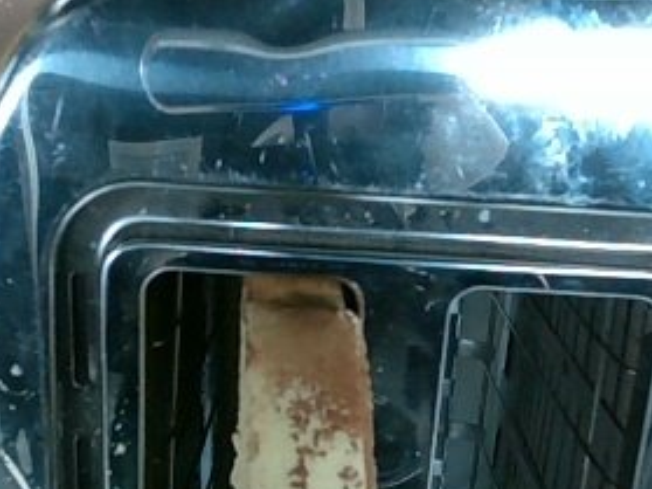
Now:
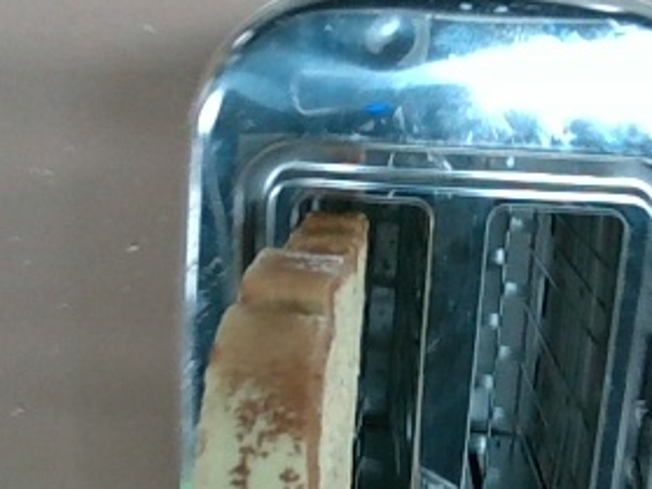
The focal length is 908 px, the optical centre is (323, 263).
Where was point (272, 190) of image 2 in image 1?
[105, 258]
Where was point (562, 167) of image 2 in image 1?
[565, 227]
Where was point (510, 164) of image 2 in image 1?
[485, 222]
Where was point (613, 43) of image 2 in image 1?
out of view
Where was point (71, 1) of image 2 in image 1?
out of view
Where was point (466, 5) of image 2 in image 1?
out of view
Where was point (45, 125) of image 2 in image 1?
out of view
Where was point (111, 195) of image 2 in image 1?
out of view
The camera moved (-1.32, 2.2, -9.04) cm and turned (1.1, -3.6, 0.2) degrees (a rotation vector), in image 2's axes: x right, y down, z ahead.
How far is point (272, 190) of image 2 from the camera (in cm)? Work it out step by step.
Match in image 1: (105, 258)
Lens distortion: small
Corrected for the turn = (105, 258) rotated by (-1.1, 3.6, -0.2) degrees = (165, 276)
Shift in x = 165 − 272 = -107 px
Pixels from centre = 165 − 323 = -158 px
Depth = (focal length × move right − pixels from centre × move ahead) / shift = (908 × (-1.32) − (-158) × (-9.04)) / (-107) = (-1198.56 − 1428.32) / (-107) = -2626.88 / (-107) = 24.6 cm
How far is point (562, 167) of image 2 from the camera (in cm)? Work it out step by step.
Match in image 1: (565, 227)
Lens distortion: small
Corrected for the turn = (565, 227) rotated by (-1.1, 3.6, -0.2) degrees = (627, 243)
Shift in y = 243 − 167 = 76 px
Pixels from centre = 243 − 263 = -20 px
Depth = (focal length × move down − pixels from centre × move ahead) / shift = (908 × 2.2 − (-20) × (-9.04)) / 76 = (1997.6 − 180.8) / 76 = 1816.8 / 76 = 23.9 cm
